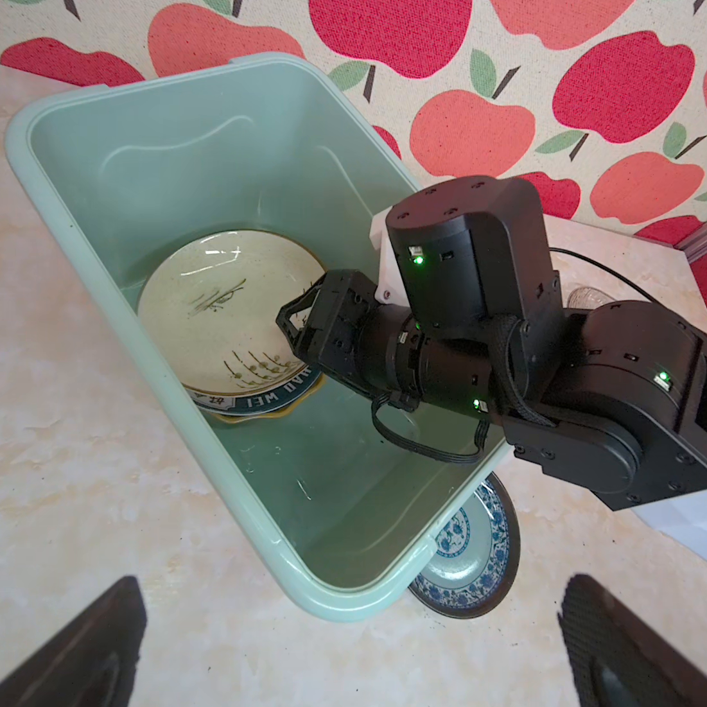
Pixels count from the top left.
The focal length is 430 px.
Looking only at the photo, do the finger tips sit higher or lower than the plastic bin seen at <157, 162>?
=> lower
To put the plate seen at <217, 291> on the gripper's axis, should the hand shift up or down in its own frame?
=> down
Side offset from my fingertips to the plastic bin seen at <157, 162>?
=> 0.165 meters to the left
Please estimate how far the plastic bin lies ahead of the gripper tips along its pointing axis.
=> about 0.337 meters
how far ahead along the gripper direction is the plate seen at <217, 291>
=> about 0.343 meters
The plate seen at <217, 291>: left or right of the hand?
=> left
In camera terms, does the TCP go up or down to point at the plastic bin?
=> up
